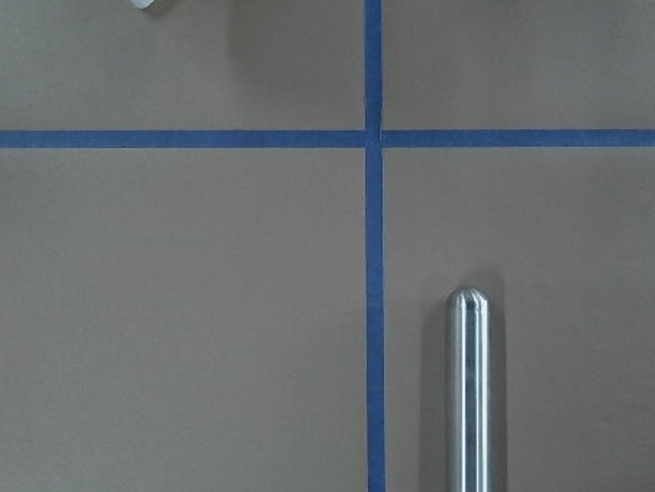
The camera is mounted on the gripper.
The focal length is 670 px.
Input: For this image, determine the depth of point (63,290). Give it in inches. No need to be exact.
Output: Around 15 in.
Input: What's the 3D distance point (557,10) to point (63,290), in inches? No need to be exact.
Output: Around 13 in.
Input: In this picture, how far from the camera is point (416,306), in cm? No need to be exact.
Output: Around 38 cm.
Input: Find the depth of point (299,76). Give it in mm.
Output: Around 384 mm.
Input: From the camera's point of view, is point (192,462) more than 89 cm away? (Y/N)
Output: N.
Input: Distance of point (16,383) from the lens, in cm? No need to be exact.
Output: Around 38 cm.
